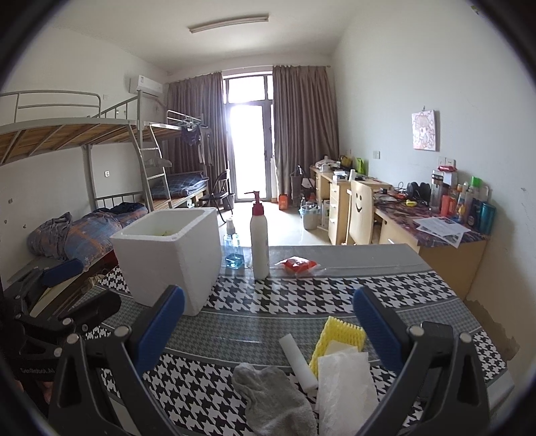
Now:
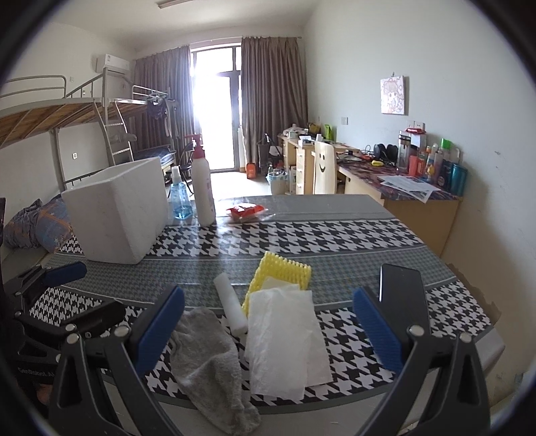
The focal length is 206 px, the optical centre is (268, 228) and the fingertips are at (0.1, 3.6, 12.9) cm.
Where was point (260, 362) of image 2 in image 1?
[331, 413]
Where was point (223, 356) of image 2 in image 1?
[300, 410]
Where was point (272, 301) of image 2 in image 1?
[339, 364]
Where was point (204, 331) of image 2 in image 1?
[276, 388]
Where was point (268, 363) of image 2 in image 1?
[338, 414]
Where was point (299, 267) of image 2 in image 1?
[357, 330]
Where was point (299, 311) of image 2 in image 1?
[359, 371]
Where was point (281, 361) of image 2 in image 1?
[346, 412]
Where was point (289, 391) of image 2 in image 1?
[351, 432]
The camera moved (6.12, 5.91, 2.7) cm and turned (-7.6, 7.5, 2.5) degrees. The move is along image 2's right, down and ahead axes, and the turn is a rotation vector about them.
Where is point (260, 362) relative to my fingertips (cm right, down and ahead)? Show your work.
Match in image 1: (331, 413)
Lens distortion: too large to triangulate
Estimated depth: about 15.0 cm
Right of the camera: about -0.7 cm
Down from the camera: about 11.4 cm
From the fingertips = (right, down, depth) - fingertips = (-0.7, 11.4, 15.0) - (0.1, 3.6, 12.9) = (-0.8, 7.8, 2.1) cm
Between the fingers? no
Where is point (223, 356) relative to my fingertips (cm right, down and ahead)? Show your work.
Match in image 1: (300, 410)
Lens distortion: too large to triangulate
Estimated depth: about 15.8 cm
Right of the camera: about -4.0 cm
Down from the camera: about 11.6 cm
From the fingertips = (right, down, depth) - fingertips = (-4.0, 11.6, 15.8) - (0.1, 3.6, 12.9) = (-4.1, 8.0, 2.9) cm
Between the fingers? no
